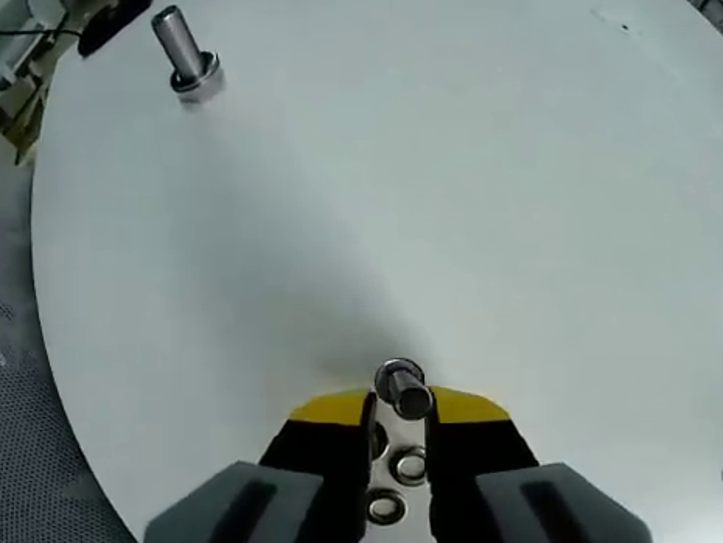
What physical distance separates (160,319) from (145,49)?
0.262 meters

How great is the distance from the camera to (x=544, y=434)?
0.392 feet

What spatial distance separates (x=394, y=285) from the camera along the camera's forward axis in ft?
0.462

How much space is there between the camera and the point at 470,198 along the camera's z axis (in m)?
0.148

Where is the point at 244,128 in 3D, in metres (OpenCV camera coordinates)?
(-0.068, -0.080, 0.167)

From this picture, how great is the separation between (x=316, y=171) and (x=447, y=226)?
69 millimetres

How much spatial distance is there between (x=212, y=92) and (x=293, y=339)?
0.539ft

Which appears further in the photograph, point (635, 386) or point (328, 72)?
point (328, 72)

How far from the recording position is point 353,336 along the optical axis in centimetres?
13.7

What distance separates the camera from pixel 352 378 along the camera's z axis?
0.133m

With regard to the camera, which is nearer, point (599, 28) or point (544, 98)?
point (544, 98)

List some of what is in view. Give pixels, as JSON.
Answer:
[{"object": "washer", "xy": [391, 371]}]

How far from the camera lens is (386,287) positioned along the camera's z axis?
141mm

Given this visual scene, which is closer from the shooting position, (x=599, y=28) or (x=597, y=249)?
(x=597, y=249)

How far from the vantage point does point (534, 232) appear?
0.142 metres

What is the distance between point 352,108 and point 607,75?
0.675 ft

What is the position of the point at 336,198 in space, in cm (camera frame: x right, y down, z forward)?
(-1.2, -3.4, 15.2)

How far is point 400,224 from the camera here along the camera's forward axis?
147 mm
